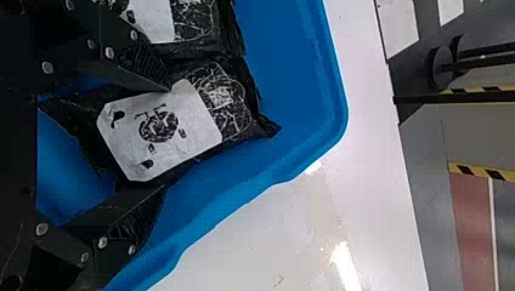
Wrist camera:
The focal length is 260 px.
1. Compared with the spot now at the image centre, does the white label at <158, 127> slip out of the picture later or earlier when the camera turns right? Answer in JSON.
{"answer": "earlier"}
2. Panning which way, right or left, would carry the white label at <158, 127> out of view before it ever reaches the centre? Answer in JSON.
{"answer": "right"}
